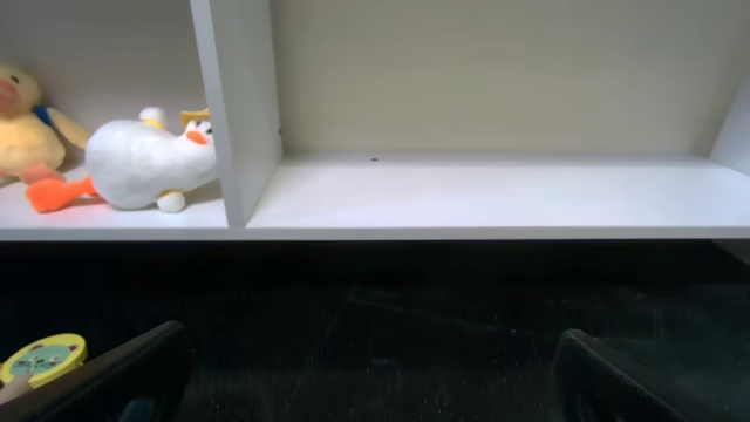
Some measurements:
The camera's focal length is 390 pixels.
From the tips of the fingers, how far is it to the white duck plush in centimetres?
Answer: 29.2 centimeters
